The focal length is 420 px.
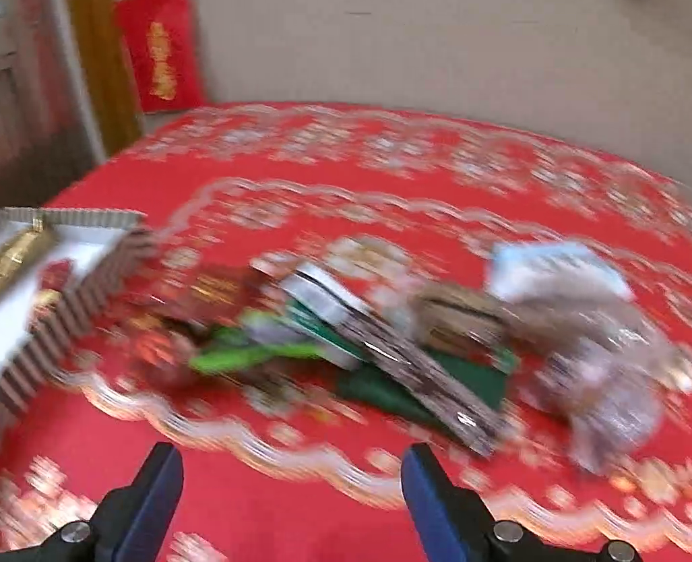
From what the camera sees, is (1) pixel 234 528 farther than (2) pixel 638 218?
No

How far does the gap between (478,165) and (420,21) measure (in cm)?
26.7

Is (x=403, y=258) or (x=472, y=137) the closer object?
(x=403, y=258)

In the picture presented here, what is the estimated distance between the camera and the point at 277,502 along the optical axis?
6.63 inches

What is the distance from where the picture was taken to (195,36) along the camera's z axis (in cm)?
60.9

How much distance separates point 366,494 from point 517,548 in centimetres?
12.0

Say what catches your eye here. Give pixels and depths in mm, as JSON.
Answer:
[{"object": "tray", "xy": [54, 342], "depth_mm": 219}]

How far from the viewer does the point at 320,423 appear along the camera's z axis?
0.202m

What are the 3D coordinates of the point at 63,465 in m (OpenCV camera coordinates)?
(-0.152, 0.097, 0.170)

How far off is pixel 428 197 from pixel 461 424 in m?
0.250

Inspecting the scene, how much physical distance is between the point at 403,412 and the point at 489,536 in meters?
0.133

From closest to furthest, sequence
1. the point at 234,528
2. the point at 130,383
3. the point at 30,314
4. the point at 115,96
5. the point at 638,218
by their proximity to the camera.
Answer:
the point at 234,528 < the point at 130,383 < the point at 30,314 < the point at 638,218 < the point at 115,96

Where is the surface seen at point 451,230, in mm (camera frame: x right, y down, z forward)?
(89, -44, 345)

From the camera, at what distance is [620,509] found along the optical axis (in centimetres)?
15.9

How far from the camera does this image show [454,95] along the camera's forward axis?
1.927 feet

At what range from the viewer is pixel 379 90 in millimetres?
614

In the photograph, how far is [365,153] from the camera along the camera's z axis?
0.465 metres

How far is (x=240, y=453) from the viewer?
0.187 m
